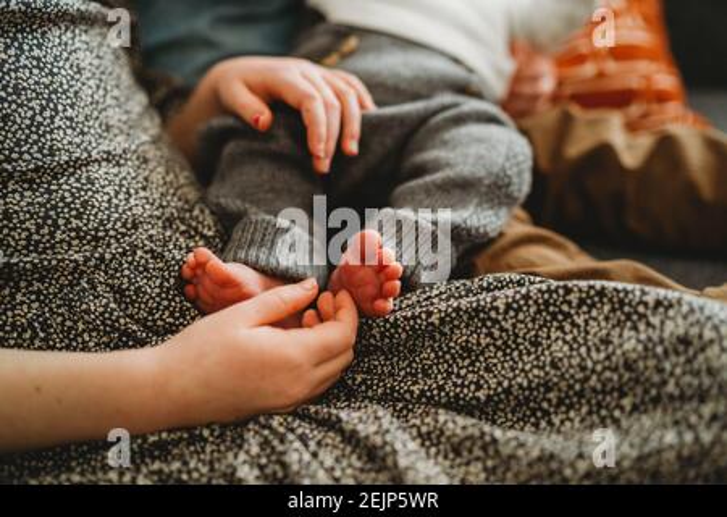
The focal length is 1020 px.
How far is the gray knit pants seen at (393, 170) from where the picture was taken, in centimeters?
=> 77.5cm from the camera.
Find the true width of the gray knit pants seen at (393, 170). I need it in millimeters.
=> Looks like 230mm.
